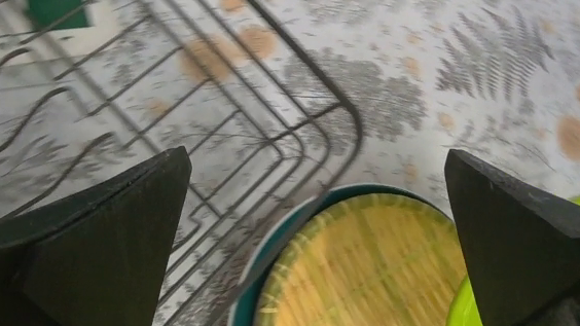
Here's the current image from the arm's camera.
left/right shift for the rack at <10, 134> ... 20 cm left
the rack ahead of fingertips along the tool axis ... 8 cm
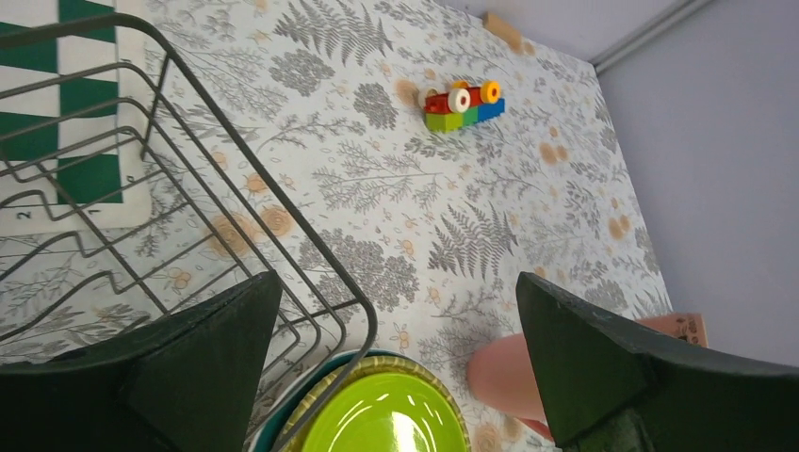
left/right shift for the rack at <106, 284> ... 21 cm left
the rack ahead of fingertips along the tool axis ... 7 cm
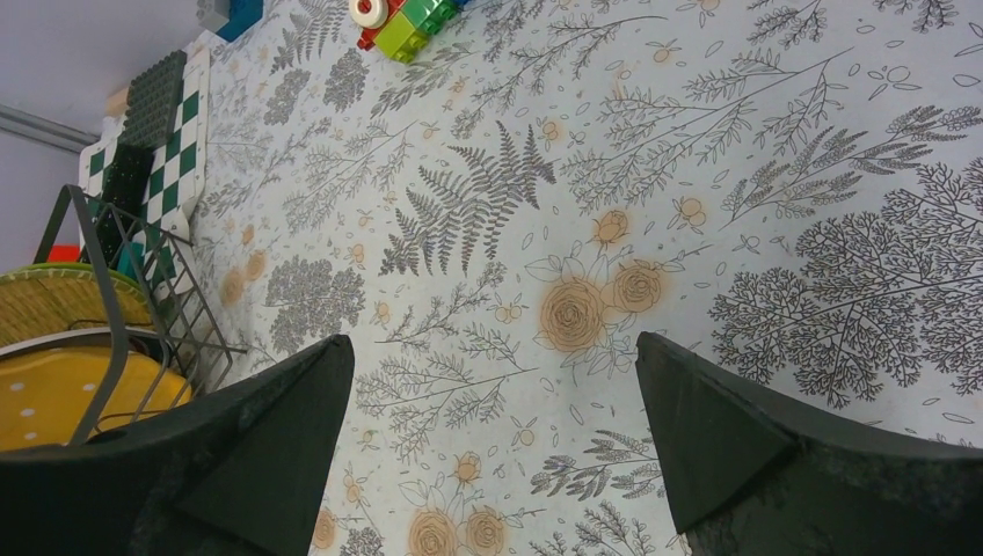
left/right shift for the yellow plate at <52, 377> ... 33 cm left
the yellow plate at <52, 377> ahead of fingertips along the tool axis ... 10 cm
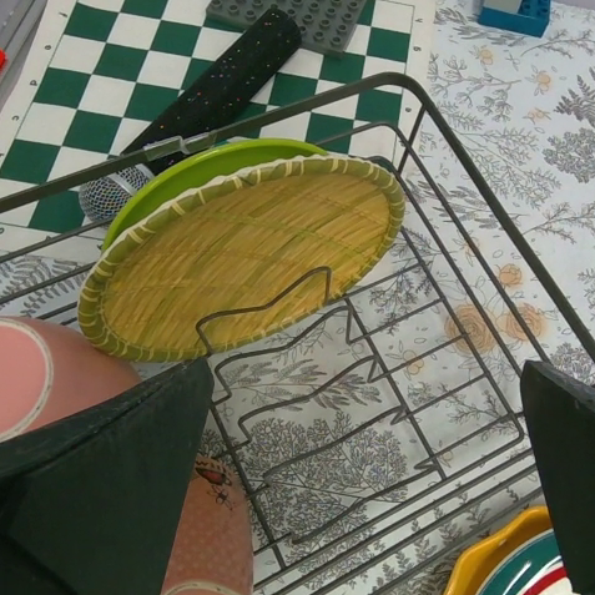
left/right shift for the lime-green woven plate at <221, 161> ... 7 cm left
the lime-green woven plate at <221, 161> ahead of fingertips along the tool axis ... 13 cm
